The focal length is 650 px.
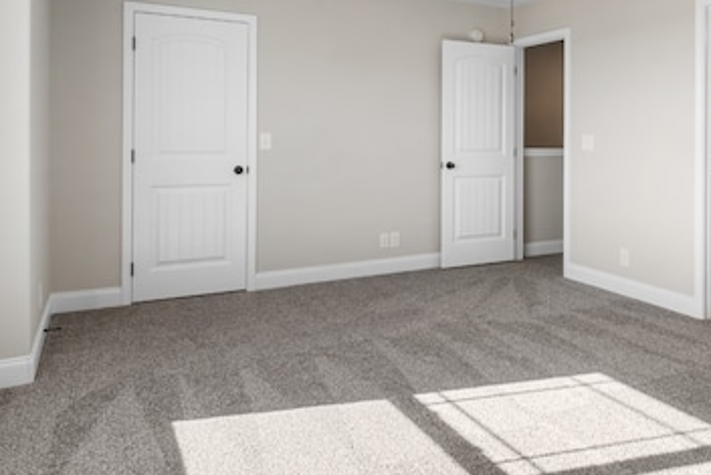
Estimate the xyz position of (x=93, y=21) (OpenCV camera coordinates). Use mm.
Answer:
(-1731, -1470, 4635)

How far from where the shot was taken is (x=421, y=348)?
12.2 feet

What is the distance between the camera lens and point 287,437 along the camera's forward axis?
2718mm

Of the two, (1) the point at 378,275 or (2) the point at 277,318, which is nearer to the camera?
(2) the point at 277,318

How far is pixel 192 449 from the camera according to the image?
267 centimetres

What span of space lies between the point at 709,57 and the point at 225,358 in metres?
3.46

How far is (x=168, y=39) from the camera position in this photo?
483cm

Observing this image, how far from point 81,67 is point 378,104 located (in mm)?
2172

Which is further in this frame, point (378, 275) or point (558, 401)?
point (378, 275)

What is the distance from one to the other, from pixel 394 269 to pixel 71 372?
2761mm

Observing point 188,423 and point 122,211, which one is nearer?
point 188,423

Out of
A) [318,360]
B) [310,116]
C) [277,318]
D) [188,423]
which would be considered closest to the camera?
[188,423]

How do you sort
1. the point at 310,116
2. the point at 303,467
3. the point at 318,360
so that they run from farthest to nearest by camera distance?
the point at 310,116, the point at 318,360, the point at 303,467

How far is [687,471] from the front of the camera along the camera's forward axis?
7.29 feet

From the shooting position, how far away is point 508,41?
5.89m

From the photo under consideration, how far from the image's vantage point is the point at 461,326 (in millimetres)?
4130

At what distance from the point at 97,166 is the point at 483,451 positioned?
342 centimetres

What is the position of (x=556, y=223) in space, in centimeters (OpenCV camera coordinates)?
(207, -14, 652)

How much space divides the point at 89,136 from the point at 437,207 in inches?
108

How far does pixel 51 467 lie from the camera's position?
261cm

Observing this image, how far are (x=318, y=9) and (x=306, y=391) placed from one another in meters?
3.22

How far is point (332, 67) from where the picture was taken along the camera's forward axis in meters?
5.30

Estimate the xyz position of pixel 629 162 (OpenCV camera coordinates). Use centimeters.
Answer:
(203, -55, 458)
